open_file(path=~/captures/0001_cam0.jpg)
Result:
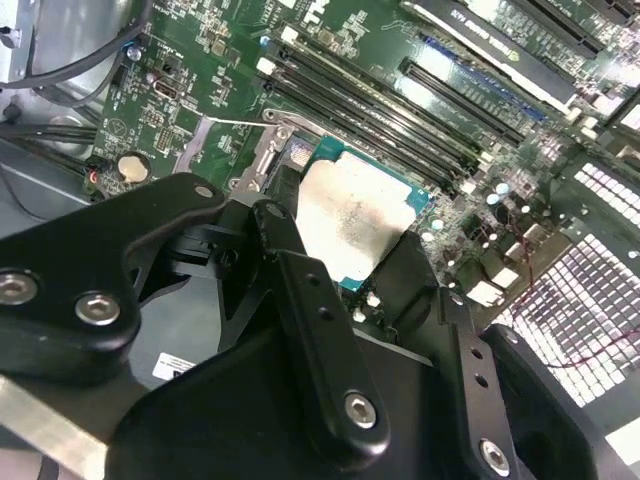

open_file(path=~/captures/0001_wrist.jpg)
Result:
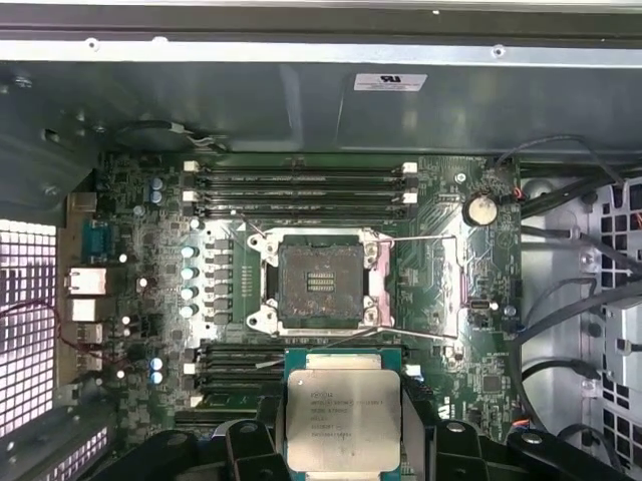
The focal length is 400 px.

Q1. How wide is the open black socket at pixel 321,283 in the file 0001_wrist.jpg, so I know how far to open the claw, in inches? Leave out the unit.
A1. 2.8

